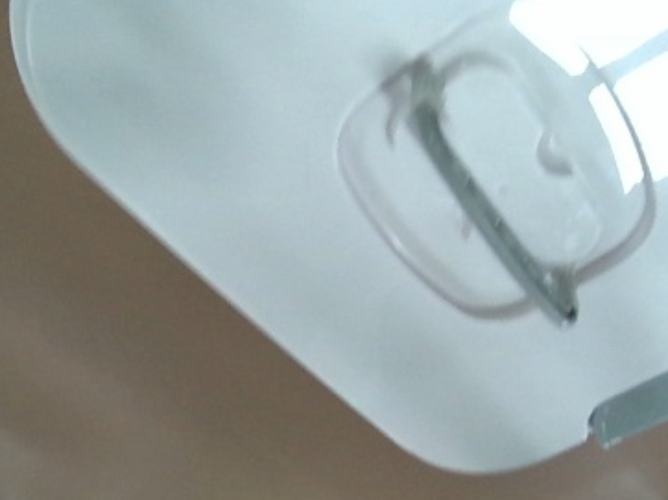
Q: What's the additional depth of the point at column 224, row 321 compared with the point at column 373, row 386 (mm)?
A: 167
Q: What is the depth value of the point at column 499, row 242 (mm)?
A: 264
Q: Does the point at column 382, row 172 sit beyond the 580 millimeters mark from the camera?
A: No.
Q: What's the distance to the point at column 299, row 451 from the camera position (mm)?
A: 584
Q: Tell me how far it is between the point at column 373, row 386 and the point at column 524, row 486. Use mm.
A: 358
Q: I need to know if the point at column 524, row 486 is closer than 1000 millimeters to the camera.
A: Yes.
